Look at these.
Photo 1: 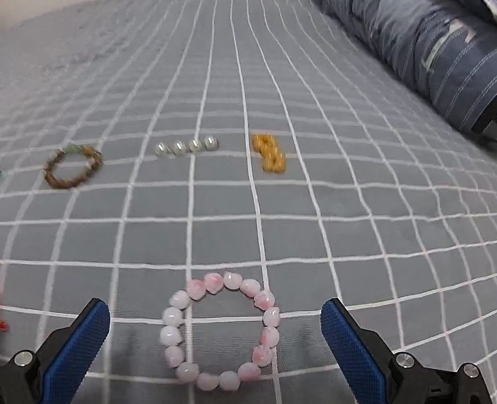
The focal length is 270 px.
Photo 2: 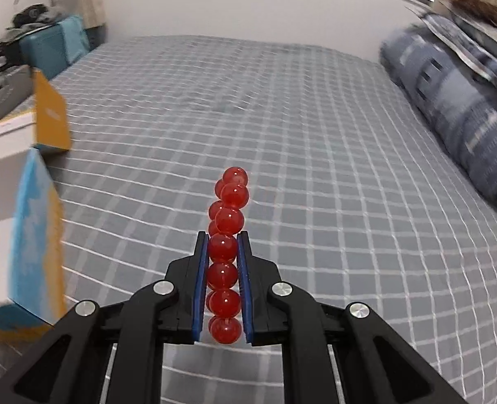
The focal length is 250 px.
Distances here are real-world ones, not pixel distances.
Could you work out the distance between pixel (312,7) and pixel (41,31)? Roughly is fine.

1195 mm

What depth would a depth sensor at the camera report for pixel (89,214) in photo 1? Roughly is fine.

180 mm

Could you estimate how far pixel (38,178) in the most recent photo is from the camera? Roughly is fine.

253 mm

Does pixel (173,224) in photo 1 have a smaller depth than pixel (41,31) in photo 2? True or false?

True

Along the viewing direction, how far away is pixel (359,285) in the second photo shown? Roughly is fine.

322 mm

